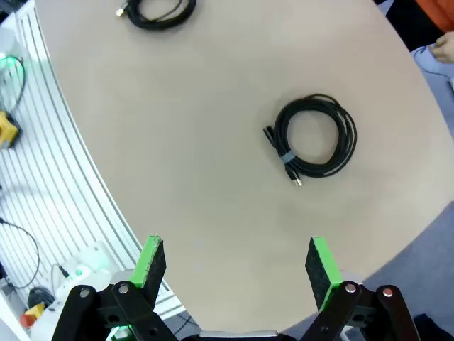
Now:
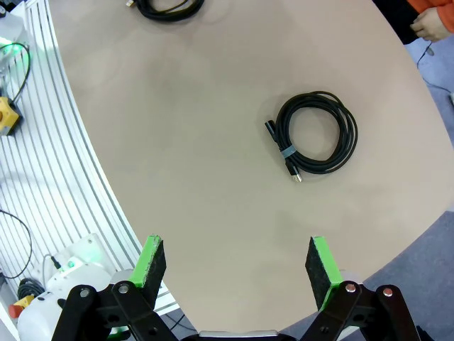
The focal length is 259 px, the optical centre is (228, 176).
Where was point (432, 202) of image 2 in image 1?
[432, 198]
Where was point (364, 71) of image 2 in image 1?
[361, 70]
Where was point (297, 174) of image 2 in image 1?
[297, 178]
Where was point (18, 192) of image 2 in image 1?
[22, 204]
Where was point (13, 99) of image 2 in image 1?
[10, 113]
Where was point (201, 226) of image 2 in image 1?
[204, 233]
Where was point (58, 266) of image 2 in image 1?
[66, 275]
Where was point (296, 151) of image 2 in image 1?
[295, 156]
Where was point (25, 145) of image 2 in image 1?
[25, 157]
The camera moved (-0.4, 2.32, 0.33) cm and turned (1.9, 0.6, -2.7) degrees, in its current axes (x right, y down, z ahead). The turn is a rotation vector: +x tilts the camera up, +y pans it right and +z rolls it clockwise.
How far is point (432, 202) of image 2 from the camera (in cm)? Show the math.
Match in image 1: (432, 198)
Lens distortion: too large to triangulate
Depth by eye: about 37.6 cm
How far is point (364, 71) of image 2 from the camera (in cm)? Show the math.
Match in image 1: (361, 70)
Lens distortion: too large to triangulate
Depth by eye: about 37.7 cm
